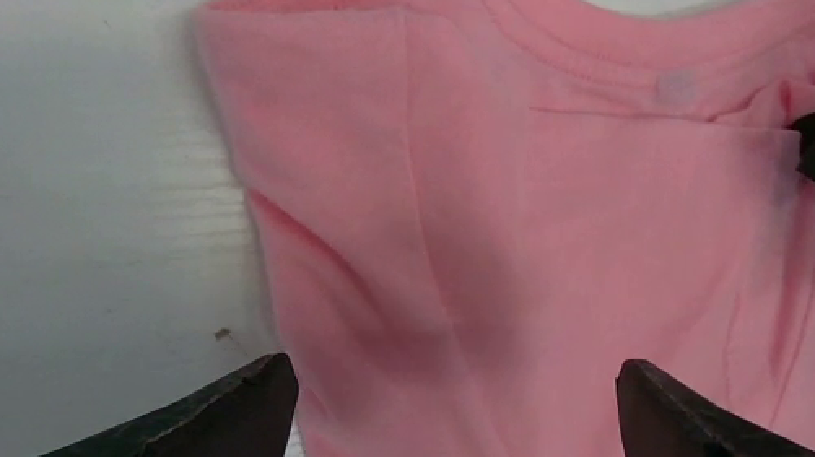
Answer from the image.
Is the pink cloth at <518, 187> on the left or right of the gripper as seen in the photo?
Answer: I'm going with right.
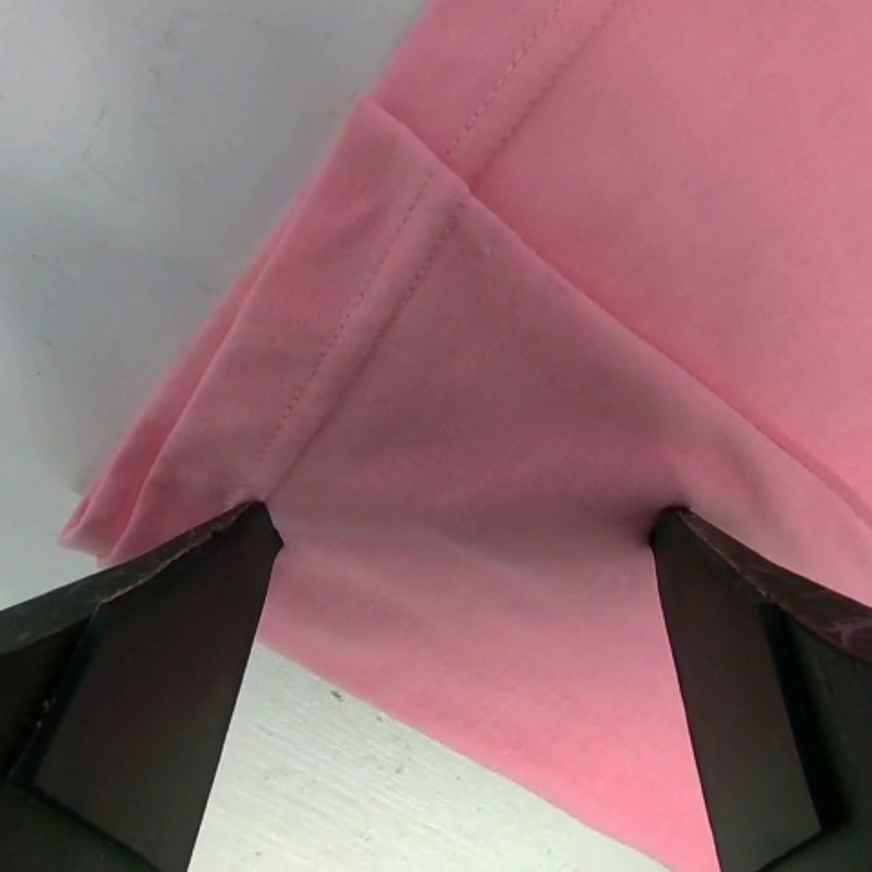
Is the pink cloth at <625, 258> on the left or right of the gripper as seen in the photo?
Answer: I'm going with right.
